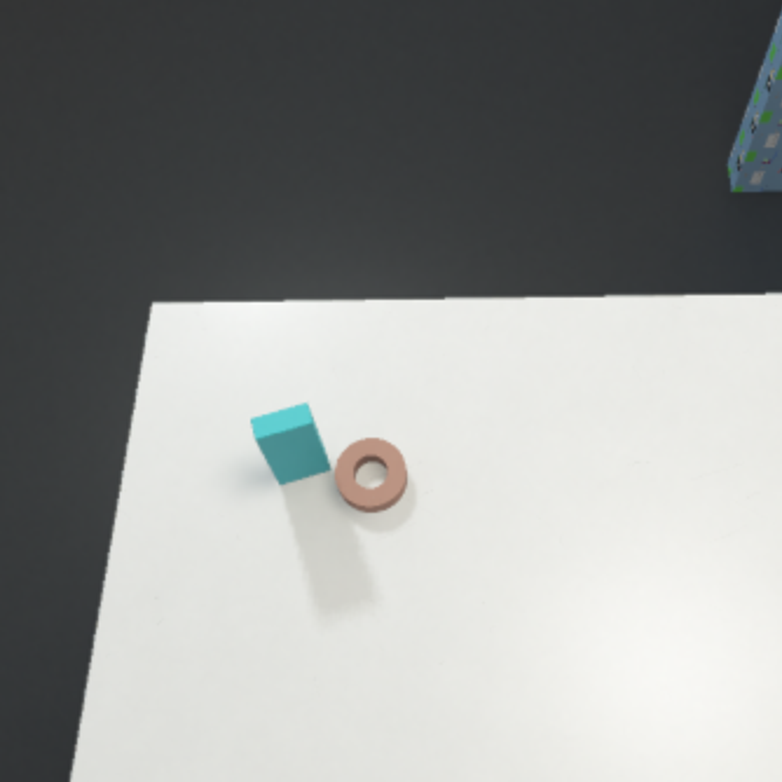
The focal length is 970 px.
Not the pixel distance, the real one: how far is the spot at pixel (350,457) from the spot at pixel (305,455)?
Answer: 51 mm
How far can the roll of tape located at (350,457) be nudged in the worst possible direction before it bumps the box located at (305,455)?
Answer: 7 mm
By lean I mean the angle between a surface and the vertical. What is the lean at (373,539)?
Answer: 90°
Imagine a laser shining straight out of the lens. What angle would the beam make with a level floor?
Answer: 65°
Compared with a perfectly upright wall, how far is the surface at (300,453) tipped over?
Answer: 0°
